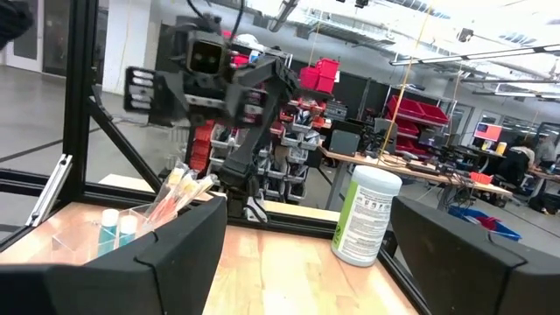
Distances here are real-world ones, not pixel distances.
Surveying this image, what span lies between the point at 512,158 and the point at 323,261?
525.9 centimetres

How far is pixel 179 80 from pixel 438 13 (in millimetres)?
4956

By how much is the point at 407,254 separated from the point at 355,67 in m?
5.484

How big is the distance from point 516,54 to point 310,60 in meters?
3.327

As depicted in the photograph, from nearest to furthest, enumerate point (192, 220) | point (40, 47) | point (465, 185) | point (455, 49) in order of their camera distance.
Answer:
point (192, 220) < point (465, 185) < point (40, 47) < point (455, 49)

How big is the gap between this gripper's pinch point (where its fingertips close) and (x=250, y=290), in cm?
43.8

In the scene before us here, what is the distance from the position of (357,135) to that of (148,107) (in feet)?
7.035

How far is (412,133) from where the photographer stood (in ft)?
15.964

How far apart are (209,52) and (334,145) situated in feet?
6.663

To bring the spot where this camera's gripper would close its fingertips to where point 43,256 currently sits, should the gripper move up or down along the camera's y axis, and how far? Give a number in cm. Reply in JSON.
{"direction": "down", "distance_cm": 14.0}

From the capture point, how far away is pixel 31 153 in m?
2.667

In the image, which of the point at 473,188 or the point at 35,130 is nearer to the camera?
the point at 473,188

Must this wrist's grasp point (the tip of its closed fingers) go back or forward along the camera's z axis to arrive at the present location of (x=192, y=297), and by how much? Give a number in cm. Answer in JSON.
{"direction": "back", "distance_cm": 3.2}

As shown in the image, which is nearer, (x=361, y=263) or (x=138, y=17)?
(x=361, y=263)

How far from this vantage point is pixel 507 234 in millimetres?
2545

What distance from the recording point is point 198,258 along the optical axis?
0.079m

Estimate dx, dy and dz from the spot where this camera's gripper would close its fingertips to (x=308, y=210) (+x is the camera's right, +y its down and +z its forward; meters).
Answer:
(0.071, 0.138, 0.745)

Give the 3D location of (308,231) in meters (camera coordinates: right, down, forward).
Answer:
(0.069, 0.185, 0.720)

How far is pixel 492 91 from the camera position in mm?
5256

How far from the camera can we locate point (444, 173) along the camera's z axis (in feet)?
8.342

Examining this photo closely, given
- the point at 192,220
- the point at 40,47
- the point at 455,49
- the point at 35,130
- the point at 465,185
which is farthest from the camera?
the point at 455,49

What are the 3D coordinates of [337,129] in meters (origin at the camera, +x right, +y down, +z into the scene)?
(0.455, -0.235, 2.297)

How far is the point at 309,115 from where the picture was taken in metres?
2.253

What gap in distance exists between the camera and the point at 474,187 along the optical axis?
2.460 meters

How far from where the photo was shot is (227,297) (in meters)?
0.458

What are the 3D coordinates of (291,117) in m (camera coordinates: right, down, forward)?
(0.083, -0.326, 2.241)
